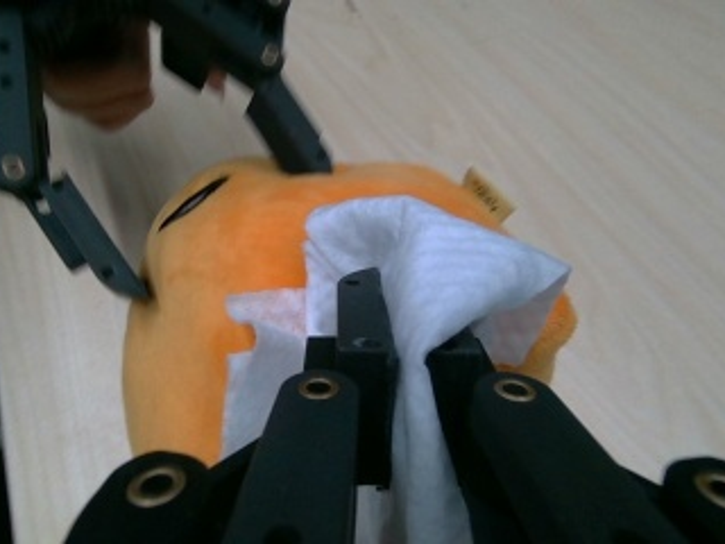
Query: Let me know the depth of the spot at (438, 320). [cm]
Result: 8.5cm
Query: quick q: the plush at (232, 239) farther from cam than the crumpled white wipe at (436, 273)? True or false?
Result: true
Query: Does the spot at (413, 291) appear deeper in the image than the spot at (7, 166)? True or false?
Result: false
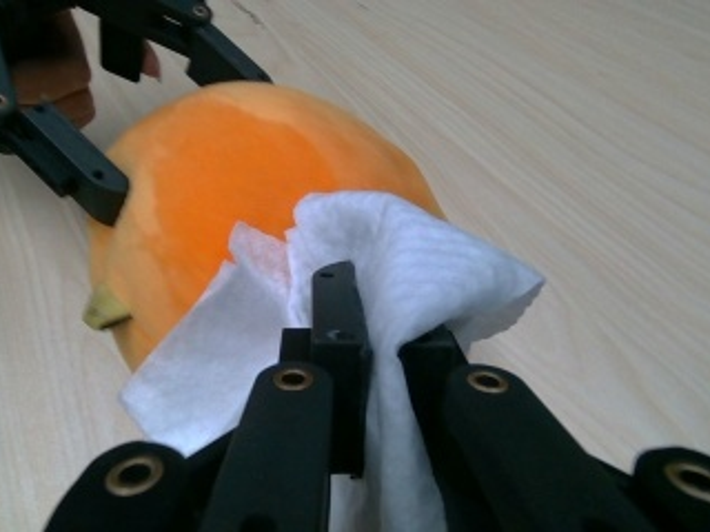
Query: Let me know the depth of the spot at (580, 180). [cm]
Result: 27.1cm
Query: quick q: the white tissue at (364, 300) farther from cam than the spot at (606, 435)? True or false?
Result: false
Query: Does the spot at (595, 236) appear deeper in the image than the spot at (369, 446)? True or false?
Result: true
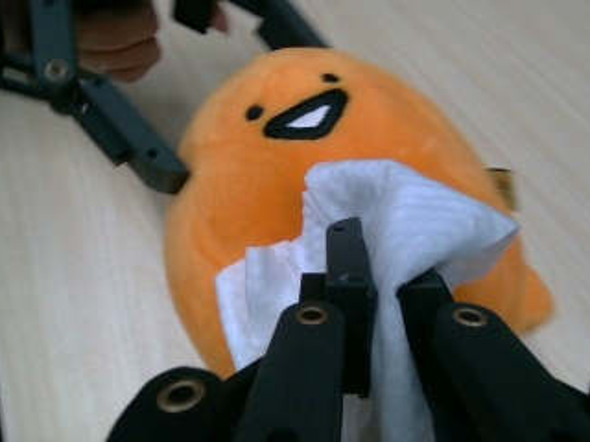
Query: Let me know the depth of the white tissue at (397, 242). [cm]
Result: 8.6cm
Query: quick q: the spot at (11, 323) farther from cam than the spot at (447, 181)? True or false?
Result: true
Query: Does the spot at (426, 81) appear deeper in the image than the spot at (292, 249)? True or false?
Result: true
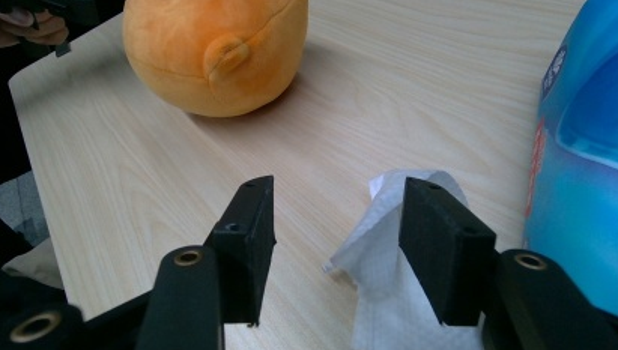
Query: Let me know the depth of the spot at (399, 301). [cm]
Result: 15.5cm
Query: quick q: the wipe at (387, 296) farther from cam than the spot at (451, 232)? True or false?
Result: true
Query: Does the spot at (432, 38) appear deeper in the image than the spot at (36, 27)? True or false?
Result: false
